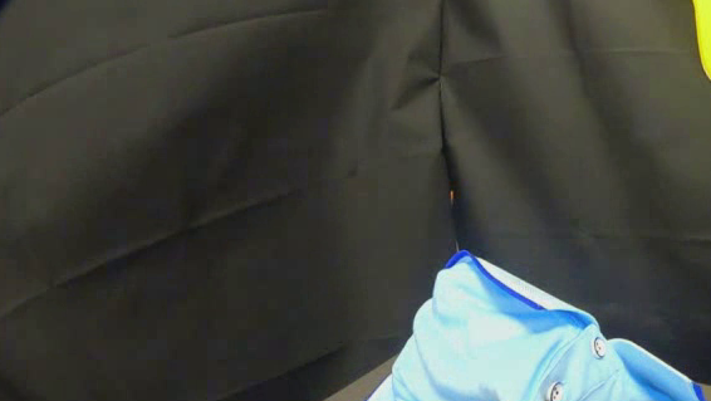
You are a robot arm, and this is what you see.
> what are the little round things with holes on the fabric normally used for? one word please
fastening
> How far away does pixel [496, 199] sit from the point where this was shot, in inches?
32 in.
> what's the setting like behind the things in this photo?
there's a creased dark cloth hanging up as a backdrop.
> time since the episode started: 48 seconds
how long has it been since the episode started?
48 seconds
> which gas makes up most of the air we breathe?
nitrogen
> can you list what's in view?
there's a dark creased cloth, a light blue piece of fabric with dark blue trim and buttons, and a bit of something yellow at the top right edge.
> I'd like the distance from the camera to pixel [457, 182]. Report lengths in inches.
34 in.
